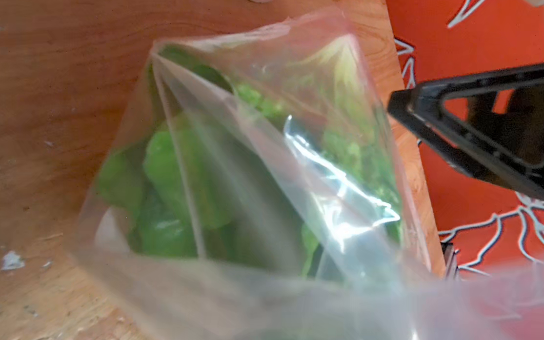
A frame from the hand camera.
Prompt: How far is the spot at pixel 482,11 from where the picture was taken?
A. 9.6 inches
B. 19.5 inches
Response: B

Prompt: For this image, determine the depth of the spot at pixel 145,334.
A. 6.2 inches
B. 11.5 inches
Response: A

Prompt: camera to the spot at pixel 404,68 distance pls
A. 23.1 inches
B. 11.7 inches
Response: A

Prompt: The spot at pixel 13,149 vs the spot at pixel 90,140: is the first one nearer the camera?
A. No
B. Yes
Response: B

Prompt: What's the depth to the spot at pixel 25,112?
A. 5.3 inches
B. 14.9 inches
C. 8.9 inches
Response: A

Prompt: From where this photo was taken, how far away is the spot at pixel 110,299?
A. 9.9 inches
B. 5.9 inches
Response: B

